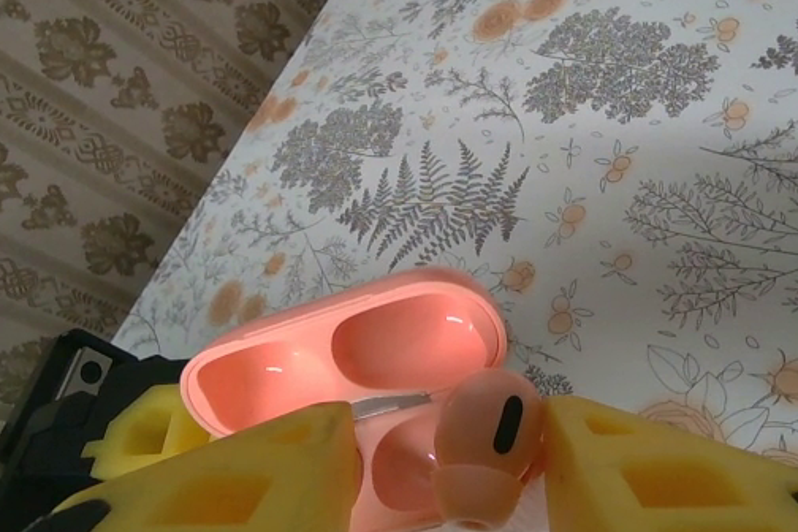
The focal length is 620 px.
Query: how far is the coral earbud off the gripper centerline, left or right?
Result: Right 6 millimetres
